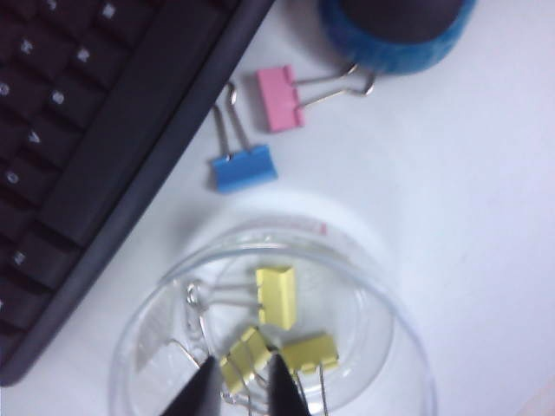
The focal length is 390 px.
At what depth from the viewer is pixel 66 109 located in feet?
0.475

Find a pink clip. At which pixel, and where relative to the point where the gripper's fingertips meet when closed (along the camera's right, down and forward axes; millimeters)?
(280, 98), offset (7, -83, 66)

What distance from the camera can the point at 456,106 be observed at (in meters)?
0.159

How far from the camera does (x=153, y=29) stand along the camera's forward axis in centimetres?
14.0

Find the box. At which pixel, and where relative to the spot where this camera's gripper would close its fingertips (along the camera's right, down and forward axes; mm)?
(155, 299), offset (-49, 3, 84)

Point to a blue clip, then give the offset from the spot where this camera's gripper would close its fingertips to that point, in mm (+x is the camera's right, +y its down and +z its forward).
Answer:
(246, 165), offset (-7, -56, 70)

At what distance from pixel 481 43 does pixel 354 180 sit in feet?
0.237

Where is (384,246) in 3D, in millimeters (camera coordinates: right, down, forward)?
(43, 16, 169)

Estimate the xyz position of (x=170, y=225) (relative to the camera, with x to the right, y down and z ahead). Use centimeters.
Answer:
(-5.1, 0.7, 17.5)

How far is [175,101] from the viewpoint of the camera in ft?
0.493

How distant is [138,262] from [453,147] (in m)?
0.145

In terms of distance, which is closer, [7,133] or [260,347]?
[7,133]

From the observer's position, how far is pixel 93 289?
0.183 metres

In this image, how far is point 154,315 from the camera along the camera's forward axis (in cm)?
18.0

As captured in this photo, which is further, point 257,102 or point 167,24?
point 257,102

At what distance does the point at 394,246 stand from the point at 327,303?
0.126 ft

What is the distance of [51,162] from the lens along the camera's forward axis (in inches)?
5.86

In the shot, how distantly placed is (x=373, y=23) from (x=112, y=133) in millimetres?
101

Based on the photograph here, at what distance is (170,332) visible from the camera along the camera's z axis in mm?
180
